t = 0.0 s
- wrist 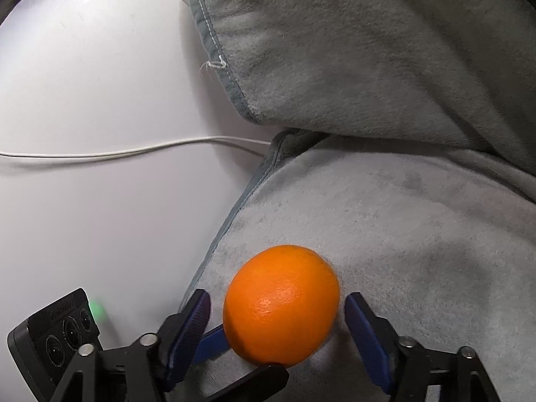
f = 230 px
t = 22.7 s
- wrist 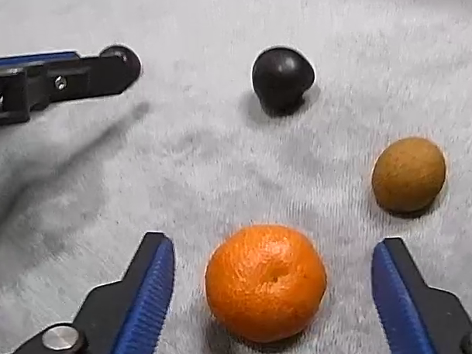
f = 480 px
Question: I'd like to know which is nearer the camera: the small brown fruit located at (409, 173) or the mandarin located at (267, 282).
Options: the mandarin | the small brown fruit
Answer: the mandarin

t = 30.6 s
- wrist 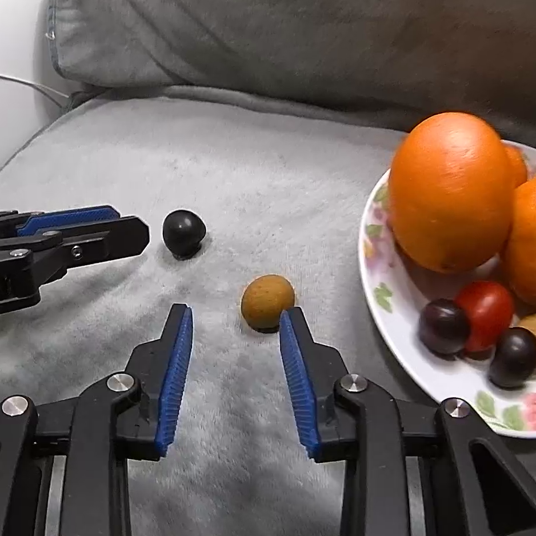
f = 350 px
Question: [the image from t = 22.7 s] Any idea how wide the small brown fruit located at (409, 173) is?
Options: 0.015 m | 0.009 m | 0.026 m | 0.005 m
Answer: 0.026 m

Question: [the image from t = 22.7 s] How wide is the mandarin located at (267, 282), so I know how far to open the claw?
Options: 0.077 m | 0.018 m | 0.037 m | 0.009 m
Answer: 0.037 m

